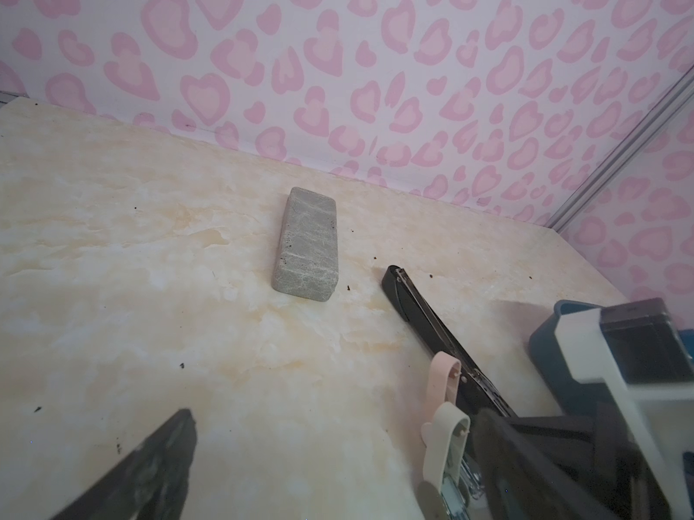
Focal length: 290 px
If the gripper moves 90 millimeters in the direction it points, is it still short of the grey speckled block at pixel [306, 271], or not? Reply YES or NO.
YES.
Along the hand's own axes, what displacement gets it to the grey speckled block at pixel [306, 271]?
23 millimeters left; 56 millimeters down; 199 millimeters forward.
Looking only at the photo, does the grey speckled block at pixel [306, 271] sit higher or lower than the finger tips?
Higher.
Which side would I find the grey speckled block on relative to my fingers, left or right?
left
